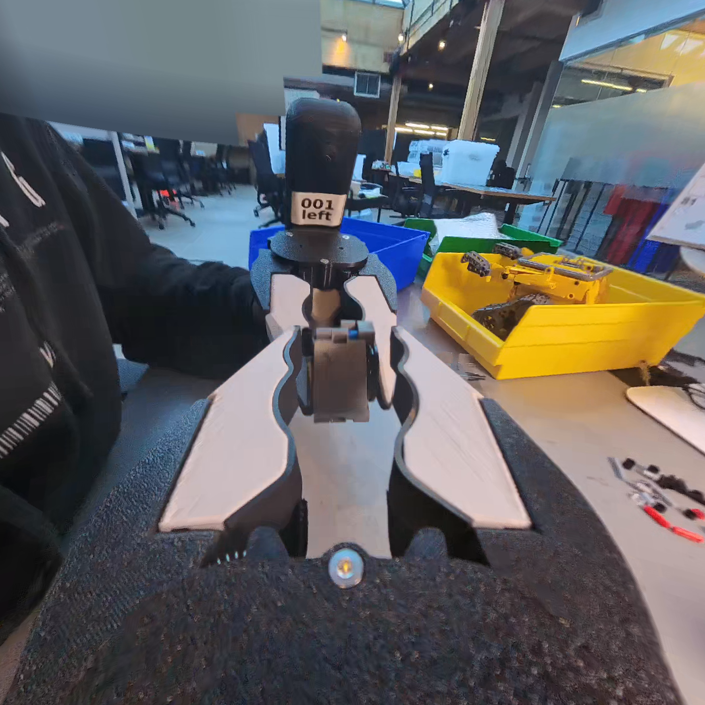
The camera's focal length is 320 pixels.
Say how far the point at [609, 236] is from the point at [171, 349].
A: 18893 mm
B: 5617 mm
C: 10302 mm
B

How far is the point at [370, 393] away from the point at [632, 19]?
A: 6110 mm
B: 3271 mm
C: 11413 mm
A

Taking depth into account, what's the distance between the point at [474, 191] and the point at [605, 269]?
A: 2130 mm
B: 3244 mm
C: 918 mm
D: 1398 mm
B

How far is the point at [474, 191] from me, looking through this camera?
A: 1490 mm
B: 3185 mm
B

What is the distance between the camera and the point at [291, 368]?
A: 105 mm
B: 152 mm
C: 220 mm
A

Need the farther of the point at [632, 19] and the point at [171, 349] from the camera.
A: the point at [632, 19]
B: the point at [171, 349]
A

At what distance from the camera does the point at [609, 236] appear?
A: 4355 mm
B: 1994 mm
A

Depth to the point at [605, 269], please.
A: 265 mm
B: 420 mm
B

